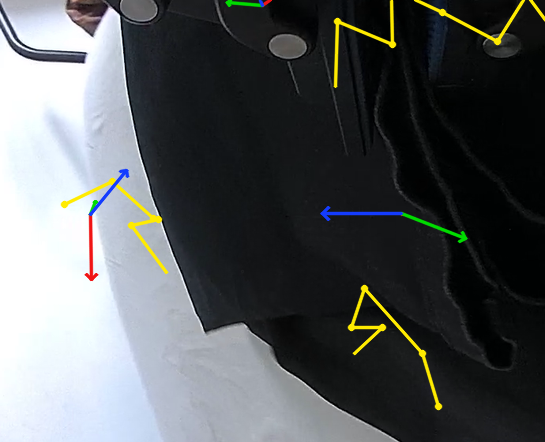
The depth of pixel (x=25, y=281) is four feet.
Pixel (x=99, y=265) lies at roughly four feet from the camera.
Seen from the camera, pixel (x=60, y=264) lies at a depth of four feet.
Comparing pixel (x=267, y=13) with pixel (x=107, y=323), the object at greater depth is pixel (x=107, y=323).
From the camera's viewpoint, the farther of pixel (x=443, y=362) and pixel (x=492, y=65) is pixel (x=443, y=362).
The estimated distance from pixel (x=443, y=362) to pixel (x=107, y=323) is four feet.
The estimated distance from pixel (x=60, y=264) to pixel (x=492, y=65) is five feet.
